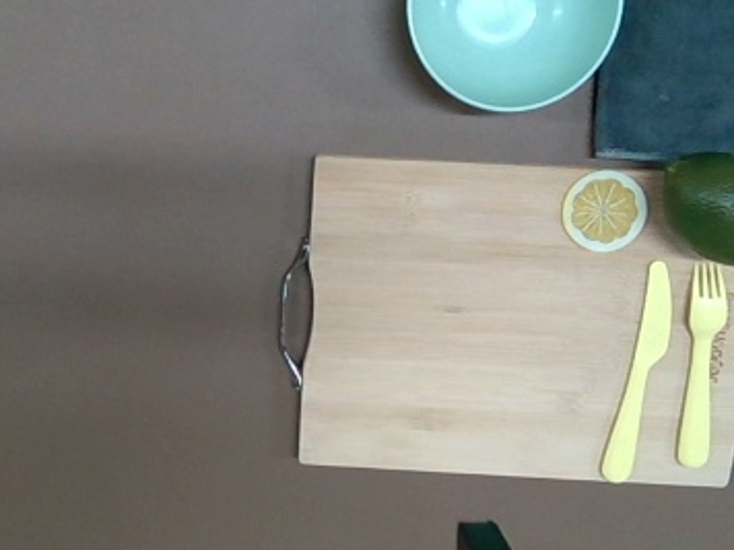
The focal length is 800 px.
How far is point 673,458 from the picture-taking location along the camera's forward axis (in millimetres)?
636

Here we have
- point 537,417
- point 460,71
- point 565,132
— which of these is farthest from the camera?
point 537,417

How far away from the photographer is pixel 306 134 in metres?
0.563

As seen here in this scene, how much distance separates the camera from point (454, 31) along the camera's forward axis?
543 millimetres

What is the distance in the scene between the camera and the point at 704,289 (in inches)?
23.61

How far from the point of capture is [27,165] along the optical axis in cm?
55.3

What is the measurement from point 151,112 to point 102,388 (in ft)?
0.704

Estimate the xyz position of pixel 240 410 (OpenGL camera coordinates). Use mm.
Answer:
(-98, -104, -610)

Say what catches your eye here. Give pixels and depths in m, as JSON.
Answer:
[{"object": "cutting board", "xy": [520, 320], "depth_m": 0.599}]

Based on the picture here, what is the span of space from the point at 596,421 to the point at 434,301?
156mm

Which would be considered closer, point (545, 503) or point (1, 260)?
point (1, 260)

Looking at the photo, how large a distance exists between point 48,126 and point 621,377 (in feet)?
1.502

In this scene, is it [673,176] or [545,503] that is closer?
[673,176]

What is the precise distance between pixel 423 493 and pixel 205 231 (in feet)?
0.870

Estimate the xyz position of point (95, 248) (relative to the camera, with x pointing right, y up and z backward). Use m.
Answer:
(-0.200, 0.020, -0.571)

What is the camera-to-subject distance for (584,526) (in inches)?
25.67

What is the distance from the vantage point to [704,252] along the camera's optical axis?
0.555m

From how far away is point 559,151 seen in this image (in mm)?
580
